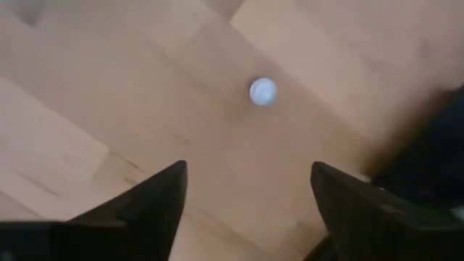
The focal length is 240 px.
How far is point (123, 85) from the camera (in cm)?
19.3
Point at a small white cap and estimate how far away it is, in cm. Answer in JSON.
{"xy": [262, 91], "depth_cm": 16.1}
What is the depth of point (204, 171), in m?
0.212
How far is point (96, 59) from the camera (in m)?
0.188
